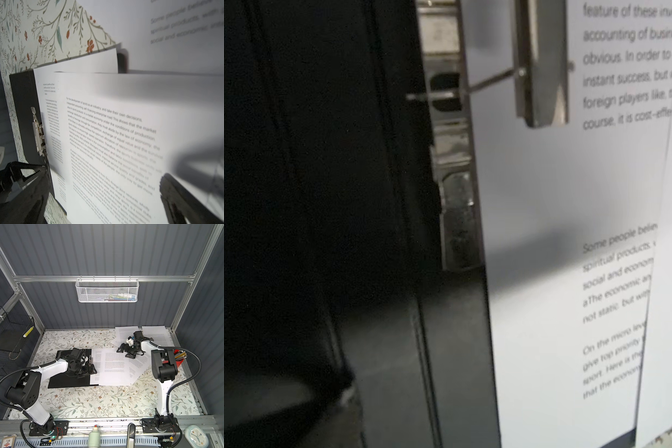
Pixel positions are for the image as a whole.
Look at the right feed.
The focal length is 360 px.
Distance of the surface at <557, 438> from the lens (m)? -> 0.136 m
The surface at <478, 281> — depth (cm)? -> 10.6 cm
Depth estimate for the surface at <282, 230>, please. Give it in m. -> 0.089 m
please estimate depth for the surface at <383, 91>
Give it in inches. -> 3.3 in
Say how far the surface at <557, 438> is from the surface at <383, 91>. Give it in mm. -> 126 mm
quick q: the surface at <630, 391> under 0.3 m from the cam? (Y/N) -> Y
